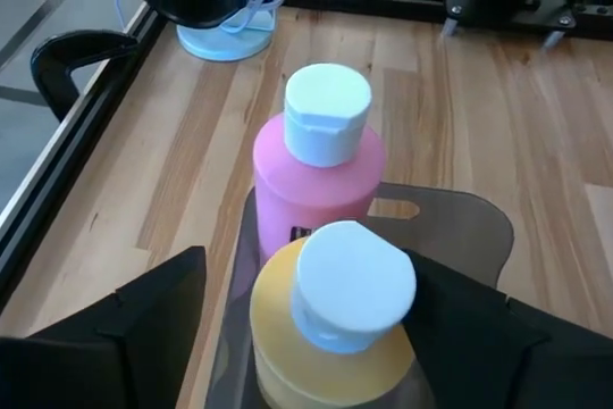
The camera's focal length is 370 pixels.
Sliding a ruler held flat across the picture from its bottom edge upward, which of the pink bottle located at x=319, y=148 or the white cap located at x=354, y=285 does the ruler reach first? The white cap
With focus locked on the pink bottle located at x=319, y=148, does the white cap located at x=354, y=285 sit behind the focus or in front of the focus? In front of the focus
Would it be a mistake to say the white cap located at x=354, y=285 is farther from the camera than the pink bottle located at x=319, y=148? Yes
